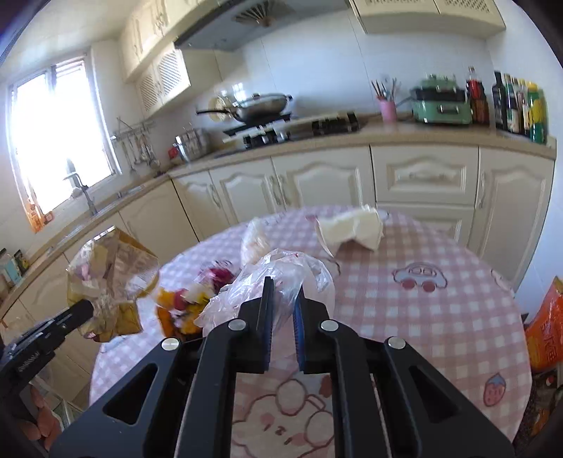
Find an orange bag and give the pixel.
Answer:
(545, 328)

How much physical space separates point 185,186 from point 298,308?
1.36 m

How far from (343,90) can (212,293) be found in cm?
126.3

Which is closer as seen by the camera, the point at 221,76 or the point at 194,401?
the point at 194,401

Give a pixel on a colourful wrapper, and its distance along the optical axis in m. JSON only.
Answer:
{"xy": [187, 303], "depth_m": 0.244}

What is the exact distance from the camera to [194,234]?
1491 mm

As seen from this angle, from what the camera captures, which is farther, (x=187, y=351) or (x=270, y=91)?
(x=270, y=91)

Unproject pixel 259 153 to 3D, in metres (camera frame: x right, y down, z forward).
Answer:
(-0.093, -0.325, 0.889)

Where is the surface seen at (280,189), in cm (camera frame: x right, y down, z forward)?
(-0.3, -17.4, 94.5)

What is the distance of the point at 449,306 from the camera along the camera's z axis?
16.9 centimetres

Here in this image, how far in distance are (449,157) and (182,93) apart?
5.421ft

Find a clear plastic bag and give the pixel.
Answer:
[282,275]

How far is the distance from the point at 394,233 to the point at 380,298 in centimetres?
12.9

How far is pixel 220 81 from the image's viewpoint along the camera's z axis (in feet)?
4.37

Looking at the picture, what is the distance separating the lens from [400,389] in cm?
4.2

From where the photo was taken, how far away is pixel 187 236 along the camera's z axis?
1440 mm

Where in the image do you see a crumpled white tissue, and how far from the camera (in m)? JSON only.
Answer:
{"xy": [355, 229], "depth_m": 0.271}

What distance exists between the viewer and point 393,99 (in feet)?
2.79

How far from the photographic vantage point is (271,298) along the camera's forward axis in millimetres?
97

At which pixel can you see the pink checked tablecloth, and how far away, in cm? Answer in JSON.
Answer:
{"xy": [405, 317], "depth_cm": 18.4}

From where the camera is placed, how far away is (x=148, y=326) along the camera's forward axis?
0.26m

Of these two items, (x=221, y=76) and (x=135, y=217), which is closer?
(x=135, y=217)
